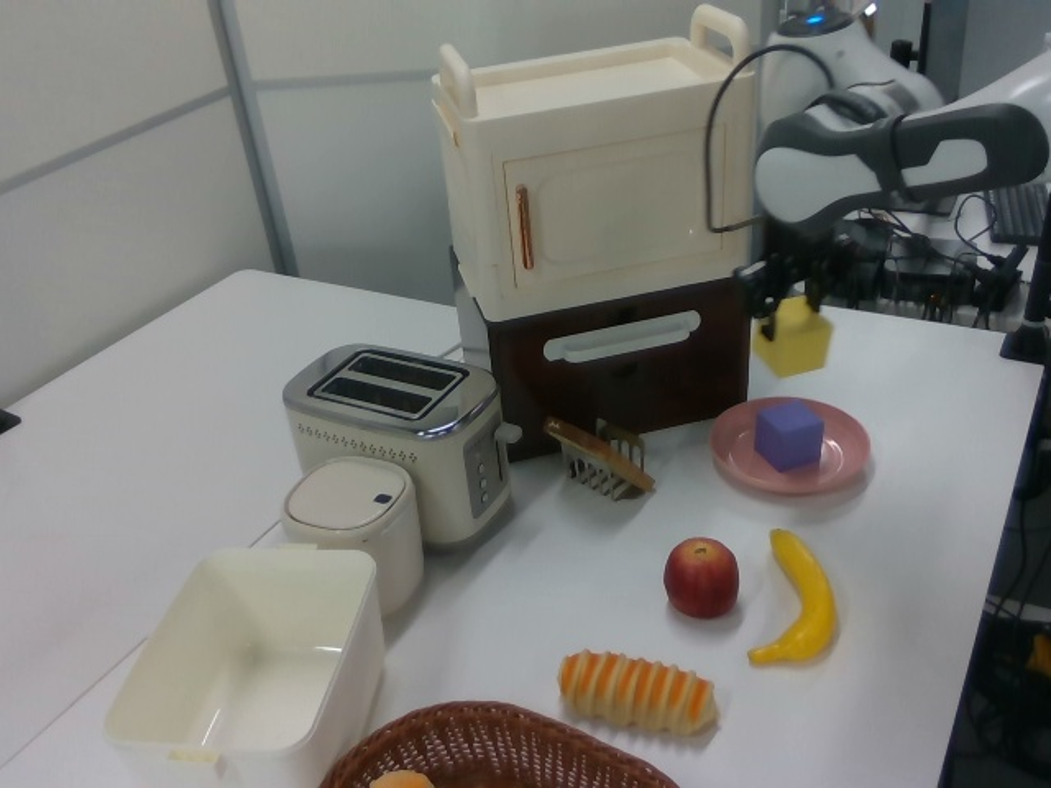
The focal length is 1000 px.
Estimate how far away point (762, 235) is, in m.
1.043
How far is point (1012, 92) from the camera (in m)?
0.684
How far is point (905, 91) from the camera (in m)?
0.847
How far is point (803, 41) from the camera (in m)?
0.871
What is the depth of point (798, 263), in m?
1.061
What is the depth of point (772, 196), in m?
0.850
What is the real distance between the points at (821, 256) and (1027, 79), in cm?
39.2
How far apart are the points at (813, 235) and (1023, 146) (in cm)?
33.1
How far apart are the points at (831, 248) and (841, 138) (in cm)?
29.2
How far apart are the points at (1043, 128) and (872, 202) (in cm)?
14.0
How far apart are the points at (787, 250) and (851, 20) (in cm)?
23.2
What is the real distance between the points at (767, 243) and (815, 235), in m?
0.050
